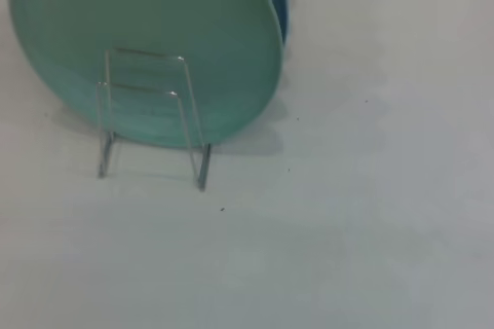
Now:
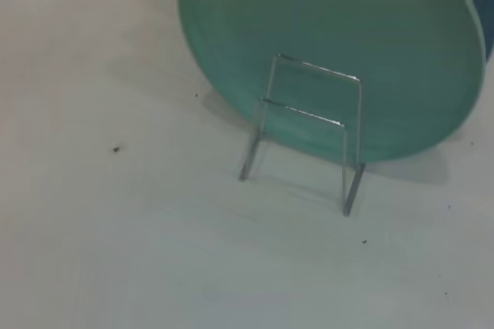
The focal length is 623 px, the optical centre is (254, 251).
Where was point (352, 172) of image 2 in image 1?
[199, 154]
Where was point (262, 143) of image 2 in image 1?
[115, 145]
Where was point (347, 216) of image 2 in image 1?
[203, 192]
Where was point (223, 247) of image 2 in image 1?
[93, 237]
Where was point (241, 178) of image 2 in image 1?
[100, 176]
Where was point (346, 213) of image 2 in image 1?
[201, 189]
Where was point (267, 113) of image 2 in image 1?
[113, 115]
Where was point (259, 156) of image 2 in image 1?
[113, 156]
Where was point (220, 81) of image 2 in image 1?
[63, 91]
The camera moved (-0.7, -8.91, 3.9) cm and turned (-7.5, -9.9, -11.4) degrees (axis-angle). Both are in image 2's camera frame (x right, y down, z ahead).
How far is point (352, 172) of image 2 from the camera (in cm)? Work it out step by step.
Same point in image 1: (199, 154)
Lens distortion: small
With the camera's turn undone = (199, 154) rotated by (7.5, 9.9, 11.4) degrees = (336, 70)
Disparity in y = 70 - 172 = -102 px
Pixels from centre = 70 - 251 = -181 px
Depth = (focal length * move down - pixels from centre * move ahead) / disparity = (623 * (-8.91) - (-181) * 3.9) / (-102) = (-5550.93 - (-705.9)) / (-102) = -4845.03 / (-102) = 47.5 cm
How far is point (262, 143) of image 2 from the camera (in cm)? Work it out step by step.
Same point in image 1: (115, 145)
Lens distortion: small
With the camera's turn undone = (115, 145) rotated by (7.5, 9.9, 11.4) degrees = (254, 47)
Disparity in y = 47 - 143 = -96 px
Pixels from centre = 47 - 251 = -204 px
Depth = (focal length * move down - pixels from centre * move ahead) / disparity = (623 * (-8.91) - (-204) * 3.9) / (-96) = (-5550.93 - (-795.6)) / (-96) = -4755.33 / (-96) = 49.5 cm
